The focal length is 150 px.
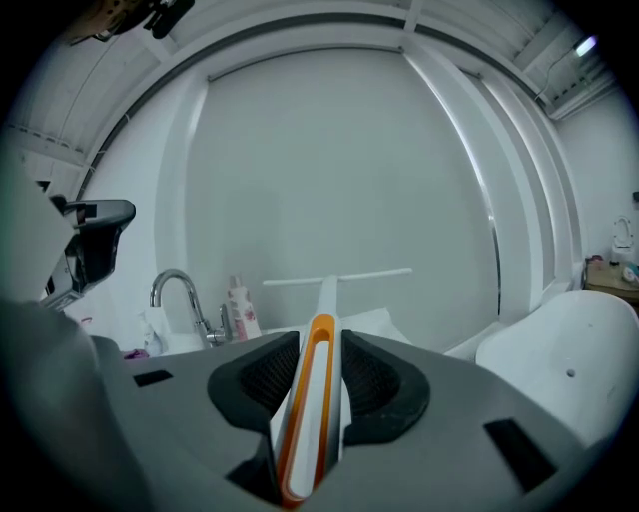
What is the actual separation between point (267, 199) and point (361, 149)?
1.422ft

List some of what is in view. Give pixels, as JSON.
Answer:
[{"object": "blade", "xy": [367, 275]}, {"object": "orange-edged handle", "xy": [314, 376]}]

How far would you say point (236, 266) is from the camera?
540mm

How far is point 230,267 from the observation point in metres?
0.54

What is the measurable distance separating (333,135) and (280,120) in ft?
0.88

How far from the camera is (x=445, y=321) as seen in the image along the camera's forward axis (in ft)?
1.72

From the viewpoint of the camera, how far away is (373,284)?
53.3 cm

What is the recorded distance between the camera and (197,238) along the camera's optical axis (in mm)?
548

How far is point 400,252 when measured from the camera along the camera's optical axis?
1.721ft

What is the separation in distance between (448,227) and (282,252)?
27.24 inches

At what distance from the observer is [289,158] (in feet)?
1.77

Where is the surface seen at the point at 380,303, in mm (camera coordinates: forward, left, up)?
(534, -231, -181)

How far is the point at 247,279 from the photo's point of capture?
1.766ft

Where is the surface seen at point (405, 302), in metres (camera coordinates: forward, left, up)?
(0.529, -0.336, -0.183)

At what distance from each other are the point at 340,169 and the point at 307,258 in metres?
0.36
